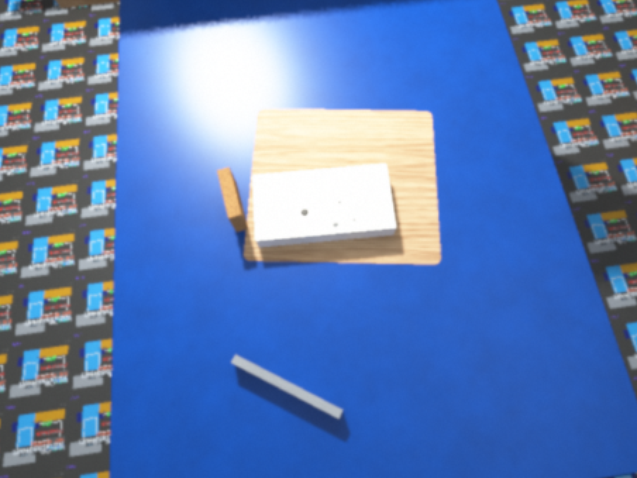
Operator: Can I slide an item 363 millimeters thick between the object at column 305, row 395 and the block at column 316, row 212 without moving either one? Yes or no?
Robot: No.
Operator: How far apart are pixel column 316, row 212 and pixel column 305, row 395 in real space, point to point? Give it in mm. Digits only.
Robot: 270
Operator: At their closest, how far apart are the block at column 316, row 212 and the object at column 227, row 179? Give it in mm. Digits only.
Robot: 15
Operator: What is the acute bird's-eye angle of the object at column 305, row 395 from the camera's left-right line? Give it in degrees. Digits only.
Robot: 27
